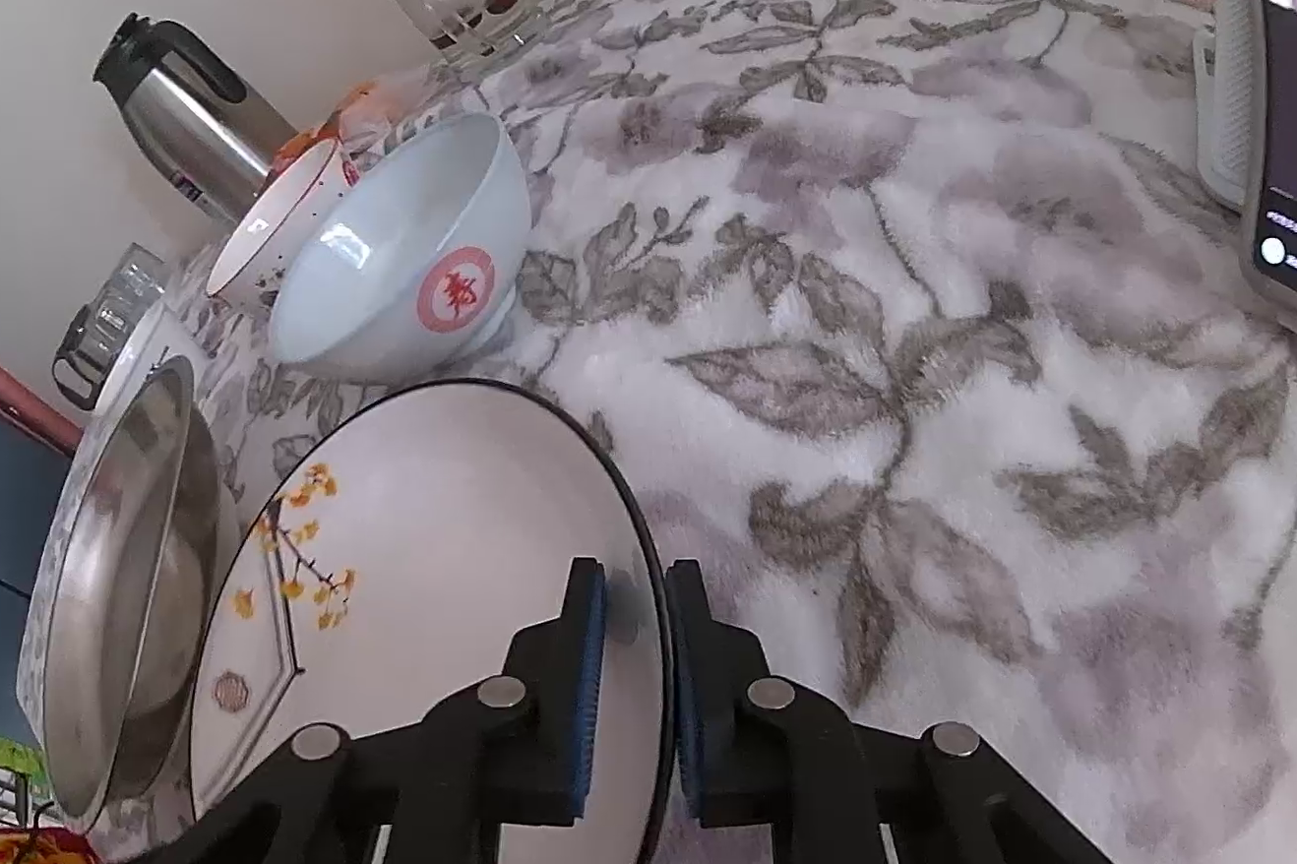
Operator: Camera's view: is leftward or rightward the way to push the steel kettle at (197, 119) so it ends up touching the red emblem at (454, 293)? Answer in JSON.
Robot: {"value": "rightward"}
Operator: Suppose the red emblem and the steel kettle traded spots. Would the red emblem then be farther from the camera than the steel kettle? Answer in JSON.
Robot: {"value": "yes"}
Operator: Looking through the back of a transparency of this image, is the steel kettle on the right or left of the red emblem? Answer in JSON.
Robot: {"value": "right"}
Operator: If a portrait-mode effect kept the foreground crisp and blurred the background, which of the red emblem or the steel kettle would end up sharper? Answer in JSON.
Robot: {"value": "the red emblem"}
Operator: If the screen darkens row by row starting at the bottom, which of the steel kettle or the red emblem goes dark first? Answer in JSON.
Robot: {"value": "the red emblem"}
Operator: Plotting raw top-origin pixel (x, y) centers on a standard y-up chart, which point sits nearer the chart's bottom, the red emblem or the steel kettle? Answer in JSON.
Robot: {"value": "the steel kettle"}
